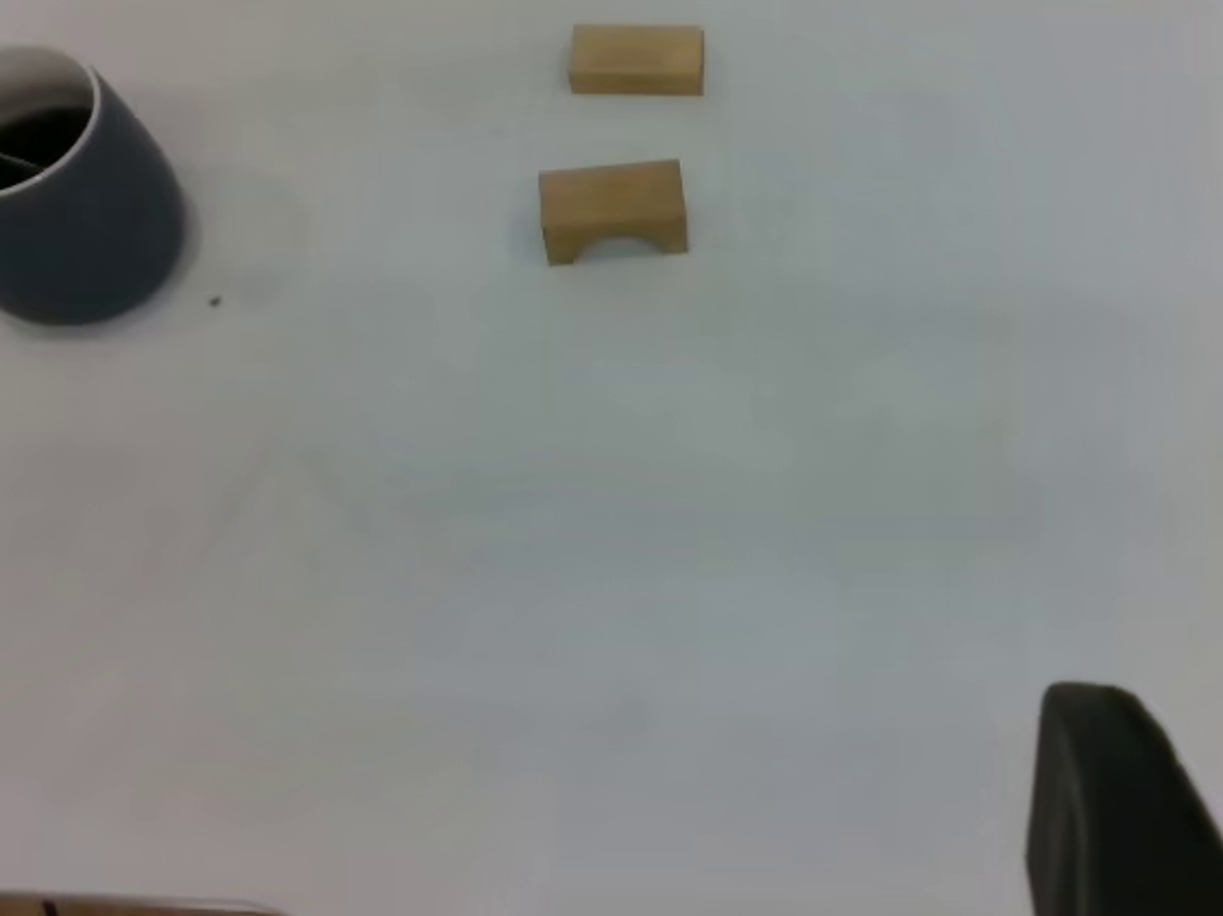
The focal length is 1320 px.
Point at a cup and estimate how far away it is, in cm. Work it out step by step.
Position in the image: (88, 206)
Opposite edges: (93, 68), (93, 323)
Size in the image = 323 - 68 = 255 px
Actual size: about 10.8 cm
Depth = focal length * actual size / size in the image = 1320 * 10.8 / 255 = 55.9 cm
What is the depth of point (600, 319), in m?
0.563
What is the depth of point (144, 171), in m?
0.546
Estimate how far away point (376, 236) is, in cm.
58.3
